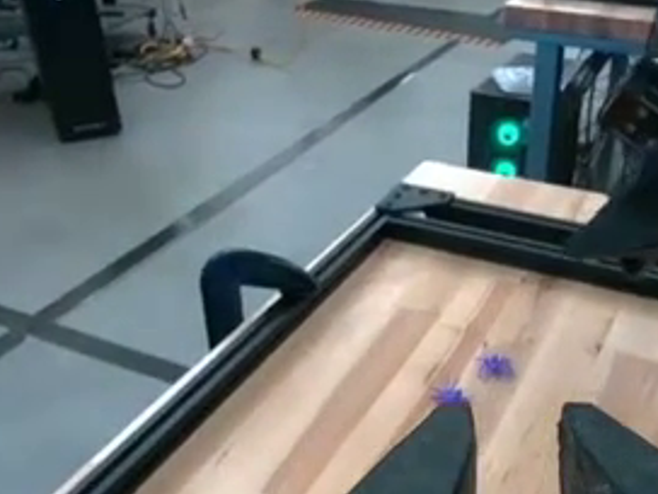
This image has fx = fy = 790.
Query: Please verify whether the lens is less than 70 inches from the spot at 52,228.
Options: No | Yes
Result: No
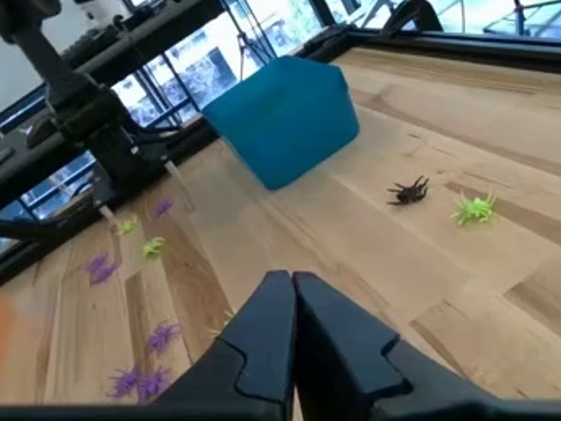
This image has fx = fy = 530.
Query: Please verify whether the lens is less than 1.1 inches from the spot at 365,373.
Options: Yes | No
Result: No
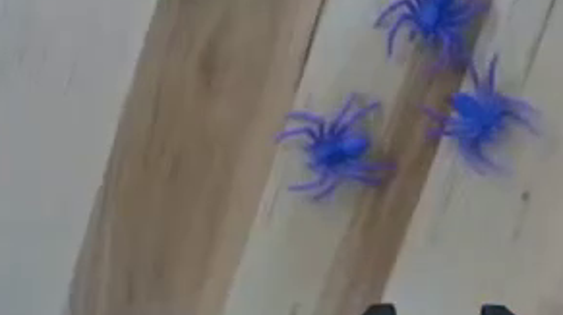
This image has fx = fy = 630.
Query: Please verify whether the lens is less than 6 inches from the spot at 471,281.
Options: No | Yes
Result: No
